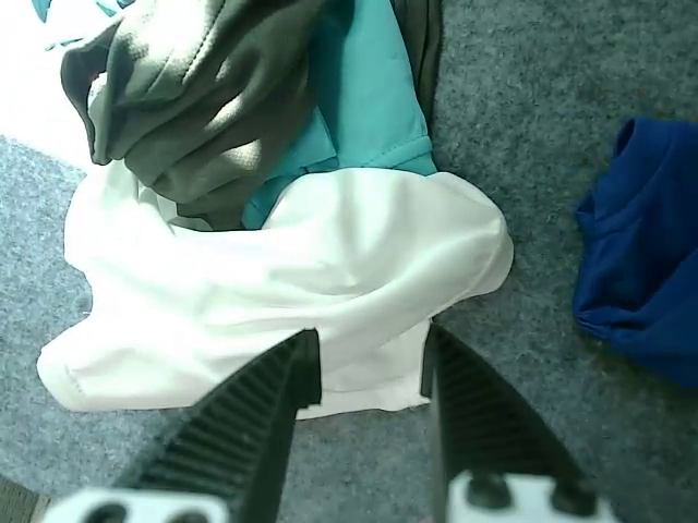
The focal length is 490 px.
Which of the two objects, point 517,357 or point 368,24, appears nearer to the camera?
point 368,24

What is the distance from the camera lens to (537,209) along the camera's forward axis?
25.3cm

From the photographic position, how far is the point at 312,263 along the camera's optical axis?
191 millimetres

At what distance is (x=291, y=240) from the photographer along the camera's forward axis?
193mm

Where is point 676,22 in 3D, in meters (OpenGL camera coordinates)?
(0.163, 0.119, -0.241)

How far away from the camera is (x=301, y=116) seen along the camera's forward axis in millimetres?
205

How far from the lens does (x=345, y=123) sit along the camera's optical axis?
0.757ft

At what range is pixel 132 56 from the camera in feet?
0.537

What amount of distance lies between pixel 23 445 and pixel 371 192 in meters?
0.258

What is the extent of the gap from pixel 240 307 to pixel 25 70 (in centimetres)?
20.8

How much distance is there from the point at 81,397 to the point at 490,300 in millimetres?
199

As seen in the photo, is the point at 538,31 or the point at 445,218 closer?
the point at 445,218

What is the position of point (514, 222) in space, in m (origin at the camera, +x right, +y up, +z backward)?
(0.086, 0.021, -0.255)

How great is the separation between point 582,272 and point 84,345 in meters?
0.231

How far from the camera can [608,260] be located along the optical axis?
23.1 centimetres

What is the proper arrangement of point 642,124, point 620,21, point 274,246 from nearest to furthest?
1. point 274,246
2. point 642,124
3. point 620,21

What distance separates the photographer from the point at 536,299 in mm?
255

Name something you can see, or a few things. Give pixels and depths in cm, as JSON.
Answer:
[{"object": "grey shirt", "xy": [187, 98], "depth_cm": 17.6}, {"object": "teal shirt", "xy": [365, 98], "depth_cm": 22.7}, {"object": "white shirt", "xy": [274, 274], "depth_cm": 18.9}]
